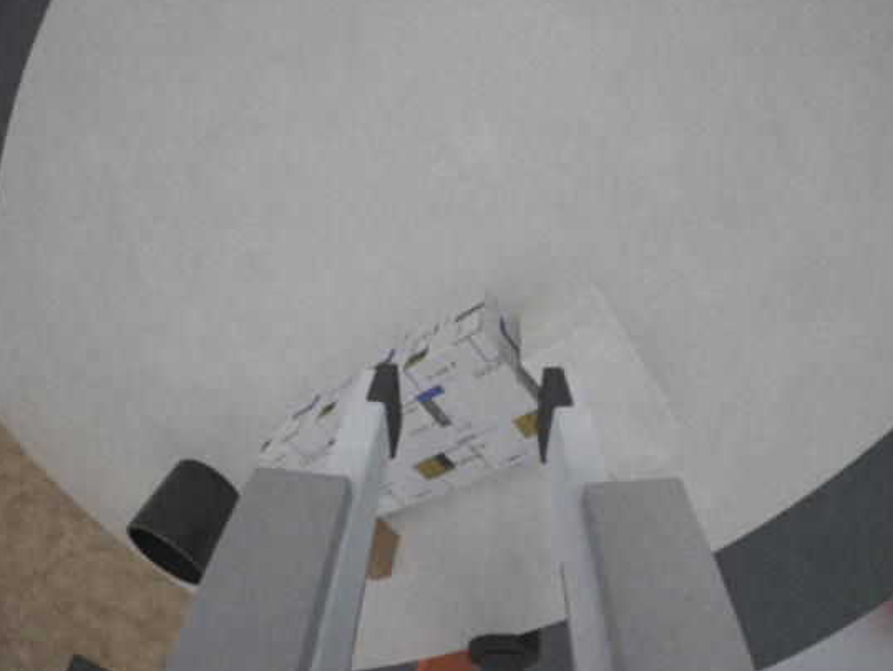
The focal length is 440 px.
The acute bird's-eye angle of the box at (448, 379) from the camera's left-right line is 36°.
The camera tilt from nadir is 30°.
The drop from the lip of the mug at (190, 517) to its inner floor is 0.079 meters.
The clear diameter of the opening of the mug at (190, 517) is 0.076 meters.
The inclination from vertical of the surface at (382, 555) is 0°.
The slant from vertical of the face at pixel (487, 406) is 90°.
